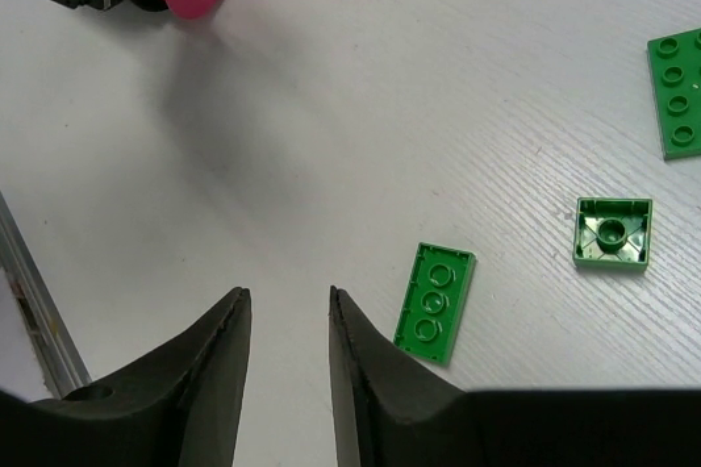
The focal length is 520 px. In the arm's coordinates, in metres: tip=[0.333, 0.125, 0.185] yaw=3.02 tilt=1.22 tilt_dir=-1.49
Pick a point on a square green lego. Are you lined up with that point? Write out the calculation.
Square green lego: at (613, 225)
Where the gripper would land, going straight down: (439, 344)
Error right in the image ≈ 0.093 m
Error up in the image ≈ 0.054 m
Image right, in the arm's axes = (cos(yaw), sin(yaw)) = (cos(3.02), sin(3.02)) = (-0.993, 0.121)
Image up, in the arm's axes = (-sin(yaw), cos(yaw)) = (-0.121, -0.993)
Move = error right × image right + error up × image up = 0.093 × (-0.993, 0.121) + 0.054 × (-0.121, -0.993) = (-0.099, -0.042) m
New position = tip + move = (0.333, 0.125) + (-0.099, -0.042) = (0.234, 0.083) m
Length of the move = √((-0.099)² + (-0.042)²) = 0.108 m
Lined up (within 0.02 m)? 0.108 ≥ 0.02, so no
